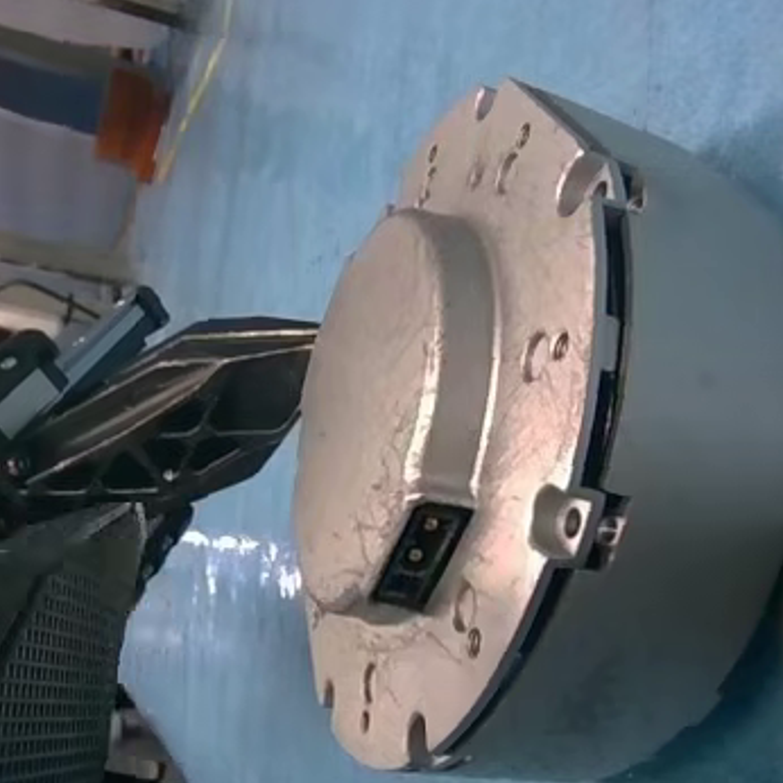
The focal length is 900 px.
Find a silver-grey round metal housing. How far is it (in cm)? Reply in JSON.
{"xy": [566, 385], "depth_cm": 8.6}
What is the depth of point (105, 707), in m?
0.092
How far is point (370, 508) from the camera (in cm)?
10.4
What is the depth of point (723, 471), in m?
0.088
